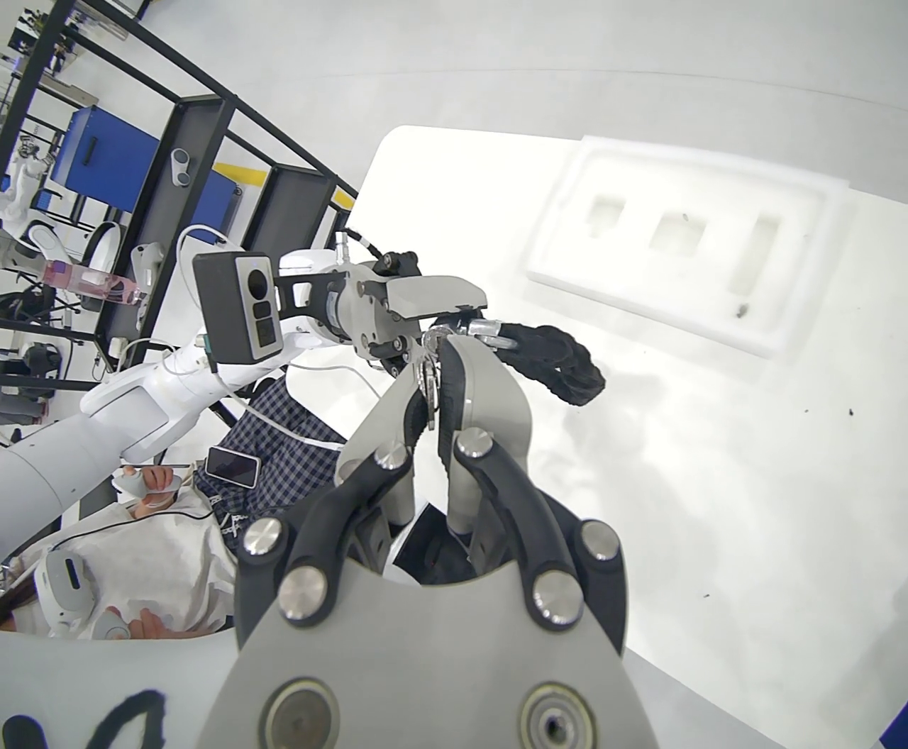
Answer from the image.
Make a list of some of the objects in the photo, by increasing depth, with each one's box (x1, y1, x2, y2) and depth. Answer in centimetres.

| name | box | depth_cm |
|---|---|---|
| white foam tray | [528, 136, 848, 357] | 36.8 |
| smartphone | [205, 446, 261, 489] | 79.8 |
| pink bottle | [42, 260, 143, 304] | 80.7 |
| black metal shelf | [95, 95, 234, 367] | 82.8 |
| black metal shelf | [242, 165, 336, 274] | 112.2 |
| blue storage box | [52, 106, 236, 243] | 138.6 |

